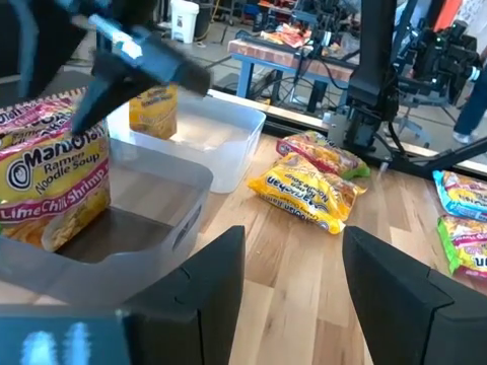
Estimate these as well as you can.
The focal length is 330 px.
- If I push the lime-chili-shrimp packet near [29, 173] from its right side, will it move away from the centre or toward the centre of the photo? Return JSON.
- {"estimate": "away from the centre"}
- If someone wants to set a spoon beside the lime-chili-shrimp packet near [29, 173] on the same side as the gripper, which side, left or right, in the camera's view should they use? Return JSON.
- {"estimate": "right"}
